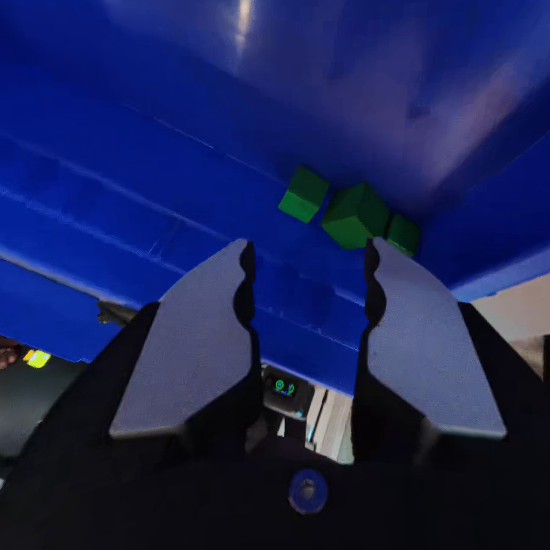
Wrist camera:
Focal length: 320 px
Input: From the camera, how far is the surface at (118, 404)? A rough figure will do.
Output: Roughly 7 cm from the viewpoint.
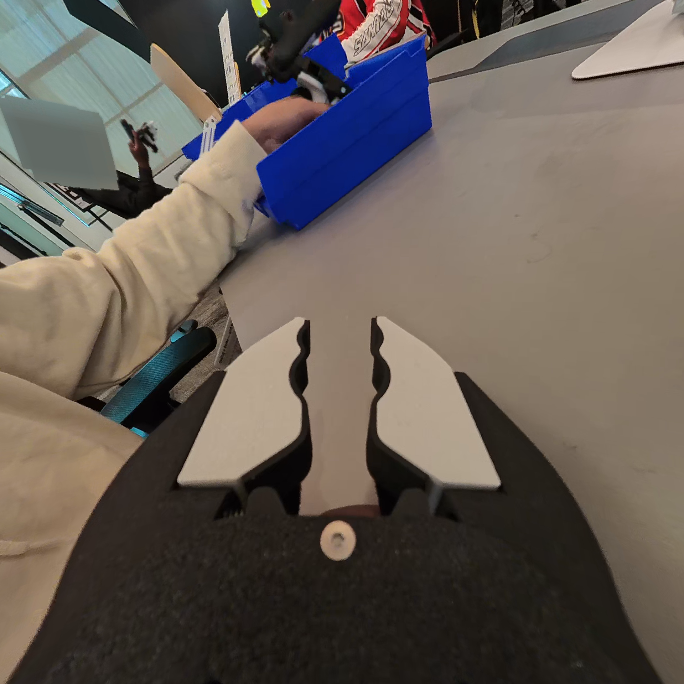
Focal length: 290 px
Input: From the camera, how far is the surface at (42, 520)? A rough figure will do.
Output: Roughly 23 cm from the viewpoint.
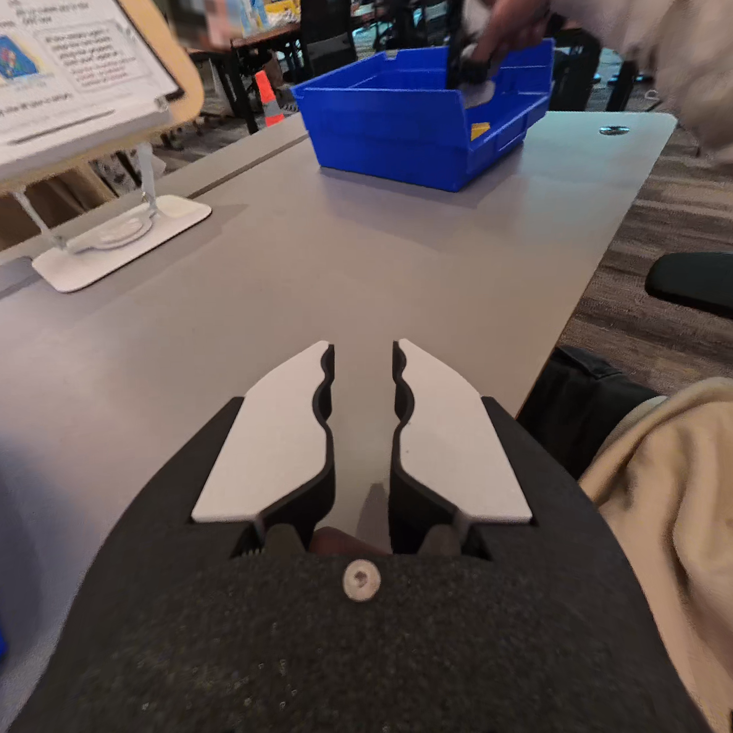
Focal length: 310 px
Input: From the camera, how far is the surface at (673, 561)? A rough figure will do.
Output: Roughly 20 cm from the viewpoint.
